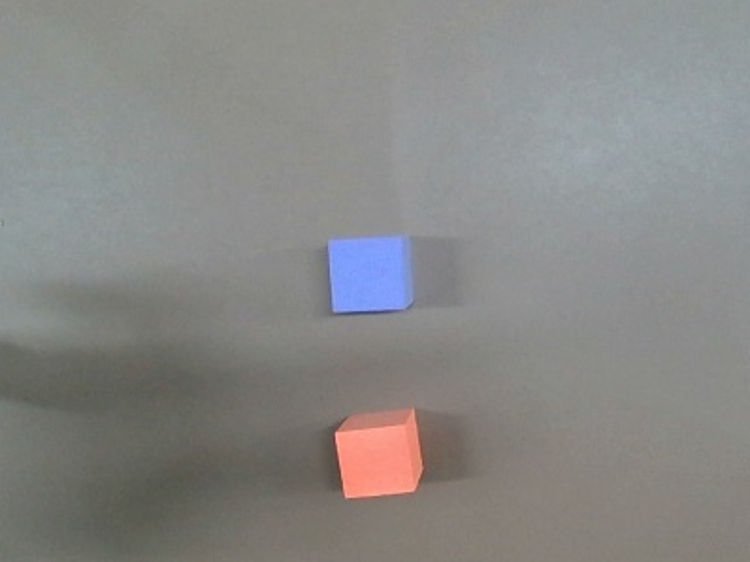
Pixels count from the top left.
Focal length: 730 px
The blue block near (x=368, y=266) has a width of 6.7 cm.
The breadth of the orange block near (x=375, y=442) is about 7.1 cm.
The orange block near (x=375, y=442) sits 62.7 cm from the camera.
